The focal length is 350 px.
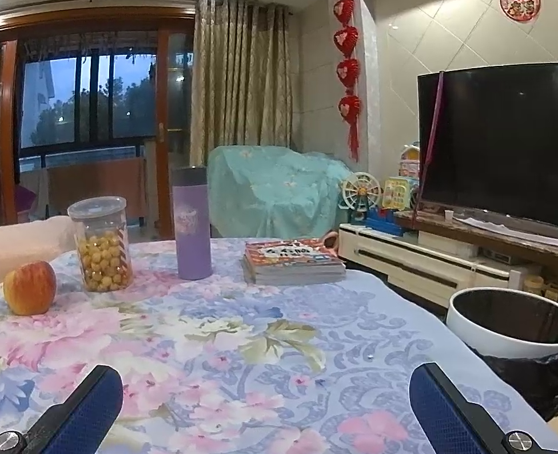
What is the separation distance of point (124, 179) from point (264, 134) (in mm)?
1802

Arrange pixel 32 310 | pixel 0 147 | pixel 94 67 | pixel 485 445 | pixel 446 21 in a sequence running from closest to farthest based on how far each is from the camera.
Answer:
pixel 485 445, pixel 32 310, pixel 446 21, pixel 0 147, pixel 94 67

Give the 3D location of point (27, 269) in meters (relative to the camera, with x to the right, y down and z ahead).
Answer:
(-0.363, 0.052, 0.415)

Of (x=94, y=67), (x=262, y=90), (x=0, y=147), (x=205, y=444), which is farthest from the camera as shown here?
(x=94, y=67)

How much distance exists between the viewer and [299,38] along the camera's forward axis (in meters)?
2.951

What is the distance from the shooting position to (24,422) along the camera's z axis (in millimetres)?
206

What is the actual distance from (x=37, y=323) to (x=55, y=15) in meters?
2.807

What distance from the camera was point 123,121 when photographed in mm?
3691

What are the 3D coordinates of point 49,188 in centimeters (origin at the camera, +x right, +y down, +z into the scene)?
(-253.5, -49.5, 332.3)

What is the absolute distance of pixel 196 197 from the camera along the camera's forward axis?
571mm

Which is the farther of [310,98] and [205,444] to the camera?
[310,98]

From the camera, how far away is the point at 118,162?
3.678m

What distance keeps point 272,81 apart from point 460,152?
6.176ft

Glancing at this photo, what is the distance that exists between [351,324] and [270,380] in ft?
0.482

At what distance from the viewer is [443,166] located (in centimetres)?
161.2

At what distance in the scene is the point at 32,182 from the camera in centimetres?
319.0

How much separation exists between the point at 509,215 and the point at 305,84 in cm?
219.4

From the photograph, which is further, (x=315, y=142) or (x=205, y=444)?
(x=315, y=142)

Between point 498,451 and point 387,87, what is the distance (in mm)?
2412

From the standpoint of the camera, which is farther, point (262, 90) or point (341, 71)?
point (262, 90)

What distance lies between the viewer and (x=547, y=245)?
1.077m

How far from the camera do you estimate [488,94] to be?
52.41 inches

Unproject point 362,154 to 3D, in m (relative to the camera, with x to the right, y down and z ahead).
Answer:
(0.559, -0.492, 2.292)
